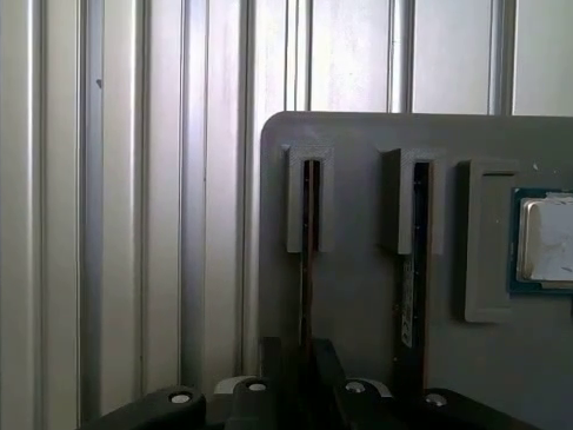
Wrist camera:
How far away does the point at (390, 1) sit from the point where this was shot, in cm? 17.6 cm.
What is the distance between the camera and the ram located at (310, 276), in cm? 16.4 cm.
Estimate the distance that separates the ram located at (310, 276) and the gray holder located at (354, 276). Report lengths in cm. 1.9 cm.
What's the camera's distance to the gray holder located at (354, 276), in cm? 17.4 cm.
